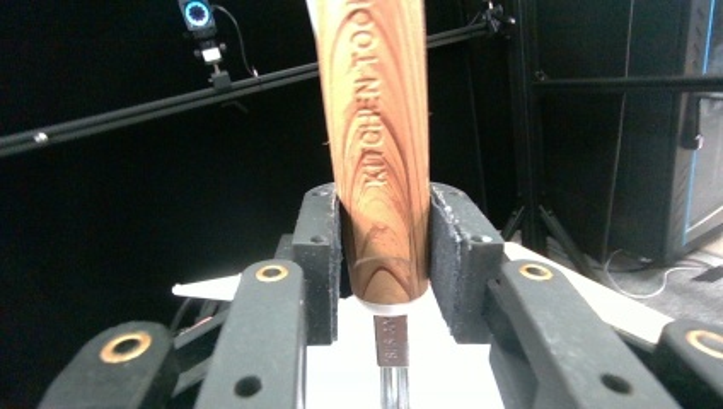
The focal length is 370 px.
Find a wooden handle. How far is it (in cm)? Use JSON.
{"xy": [370, 29], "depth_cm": 8.0}
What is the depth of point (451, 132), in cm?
134.1
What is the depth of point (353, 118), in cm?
8.6
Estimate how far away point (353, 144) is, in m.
0.088
